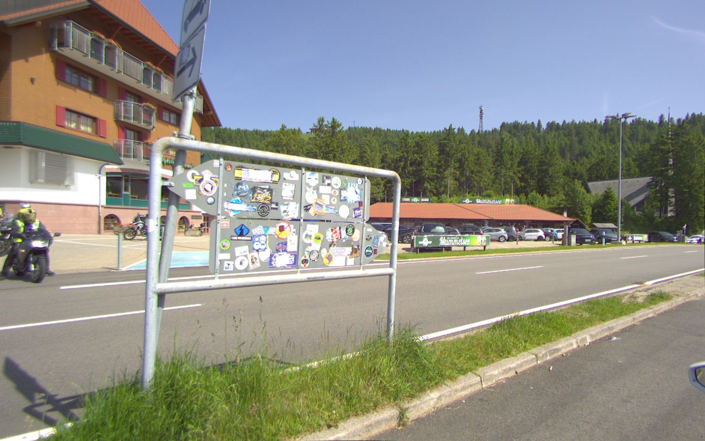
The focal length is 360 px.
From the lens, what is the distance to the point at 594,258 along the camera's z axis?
52.9 ft

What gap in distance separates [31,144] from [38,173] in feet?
6.69

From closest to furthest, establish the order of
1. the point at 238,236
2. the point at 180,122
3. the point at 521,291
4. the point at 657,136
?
the point at 180,122 → the point at 238,236 → the point at 521,291 → the point at 657,136

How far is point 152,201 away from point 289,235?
2.83ft

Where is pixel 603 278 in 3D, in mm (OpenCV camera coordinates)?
(6910, 1465, 10085)

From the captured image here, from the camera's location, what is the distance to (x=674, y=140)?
7413 centimetres

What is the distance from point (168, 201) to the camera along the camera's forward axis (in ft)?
6.65

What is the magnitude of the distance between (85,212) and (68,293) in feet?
71.4

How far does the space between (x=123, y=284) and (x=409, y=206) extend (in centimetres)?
6235

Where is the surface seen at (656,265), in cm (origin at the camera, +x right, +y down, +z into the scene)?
(1117, 151, 1341)

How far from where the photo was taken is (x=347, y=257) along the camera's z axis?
287 cm

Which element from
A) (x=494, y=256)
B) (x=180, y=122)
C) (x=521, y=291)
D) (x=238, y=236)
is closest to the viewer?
(x=180, y=122)

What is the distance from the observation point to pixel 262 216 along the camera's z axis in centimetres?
241

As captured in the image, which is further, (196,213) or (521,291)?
(521,291)

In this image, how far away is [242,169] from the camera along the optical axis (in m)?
2.31

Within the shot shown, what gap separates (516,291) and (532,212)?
65.4 metres

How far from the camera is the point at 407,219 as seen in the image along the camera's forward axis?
68140 millimetres

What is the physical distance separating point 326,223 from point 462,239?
16783 millimetres

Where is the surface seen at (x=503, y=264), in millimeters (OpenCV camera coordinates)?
(5283, 1403, 12908)

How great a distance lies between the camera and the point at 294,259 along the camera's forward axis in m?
2.58

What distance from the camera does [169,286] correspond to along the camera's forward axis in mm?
7944

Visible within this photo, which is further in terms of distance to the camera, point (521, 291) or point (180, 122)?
point (521, 291)

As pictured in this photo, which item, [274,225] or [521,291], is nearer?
[274,225]
